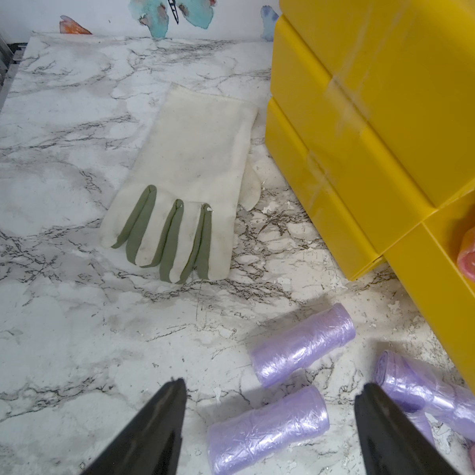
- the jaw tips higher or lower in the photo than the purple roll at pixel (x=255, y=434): higher
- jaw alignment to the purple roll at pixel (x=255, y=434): 1.1 cm left, then 14.1 cm down
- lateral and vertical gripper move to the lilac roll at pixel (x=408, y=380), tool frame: 12.7 cm right, then 12.4 cm down
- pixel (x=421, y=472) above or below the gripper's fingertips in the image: below
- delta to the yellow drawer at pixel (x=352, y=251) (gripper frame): 8.4 cm right, then 3.9 cm down, then 16.9 cm forward
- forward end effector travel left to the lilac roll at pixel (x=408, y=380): 9.9 cm
